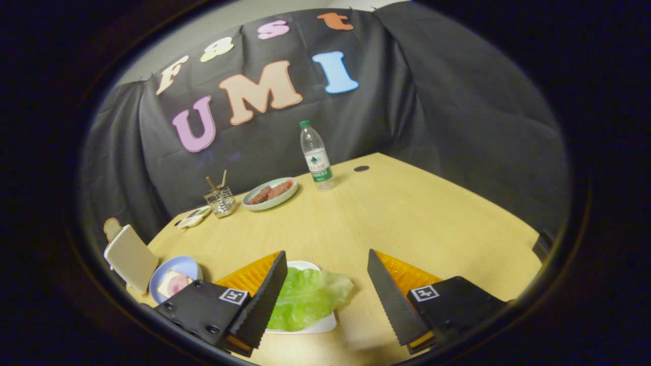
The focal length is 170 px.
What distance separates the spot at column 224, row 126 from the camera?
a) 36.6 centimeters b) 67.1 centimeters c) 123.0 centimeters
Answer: b
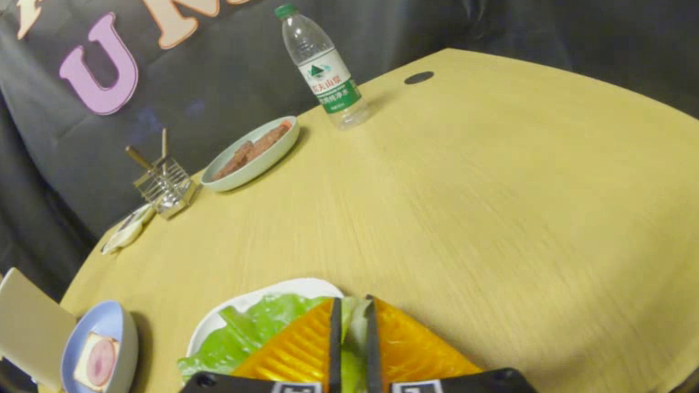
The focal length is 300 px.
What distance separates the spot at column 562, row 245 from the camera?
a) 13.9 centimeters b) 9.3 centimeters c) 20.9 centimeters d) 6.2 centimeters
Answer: a
